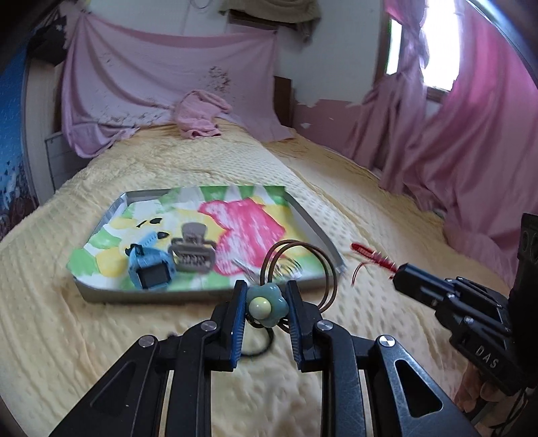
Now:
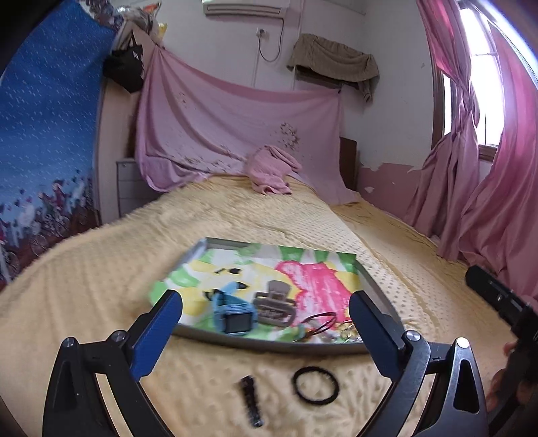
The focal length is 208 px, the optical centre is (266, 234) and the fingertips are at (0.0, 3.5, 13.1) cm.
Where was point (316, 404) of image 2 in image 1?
[251, 357]
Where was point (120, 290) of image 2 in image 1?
[51, 270]
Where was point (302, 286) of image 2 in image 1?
[227, 225]
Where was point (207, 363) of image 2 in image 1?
[132, 327]
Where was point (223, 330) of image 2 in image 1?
[141, 286]
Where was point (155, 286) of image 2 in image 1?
[74, 255]
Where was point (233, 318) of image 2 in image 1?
[148, 271]
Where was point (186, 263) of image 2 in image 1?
[107, 223]
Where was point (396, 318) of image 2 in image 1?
[332, 251]
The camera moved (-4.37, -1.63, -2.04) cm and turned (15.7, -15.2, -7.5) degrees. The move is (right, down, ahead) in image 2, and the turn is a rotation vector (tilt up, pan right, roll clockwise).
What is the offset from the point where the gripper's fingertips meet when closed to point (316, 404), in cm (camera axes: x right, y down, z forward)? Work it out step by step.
Match in image 1: (251, 357)
Lens distortion: too large to triangulate
Depth: about 15.5 cm
Right of the camera: about 5.2 cm
Down from the camera: about 17.5 cm
Offset = (right, down, depth) - fingertips = (5.2, 17.5, 15.5) - (0.0, 3.5, 13.1) = (5.2, 14.0, 2.4) cm
Is that point where the fingertips would close? no
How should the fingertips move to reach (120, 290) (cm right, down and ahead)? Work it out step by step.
Match in image 1: (51, 270)
Lens distortion: too large to triangulate
Depth: about 25.5 cm
Right of the camera: about -22.5 cm
Down from the camera: about 8.7 cm
Offset = (right, down, depth) - fingertips = (-22.5, 8.7, 25.5) - (0.0, 3.5, 13.1) = (-22.5, 5.2, 12.4) cm
Is that point where the fingertips would close? no
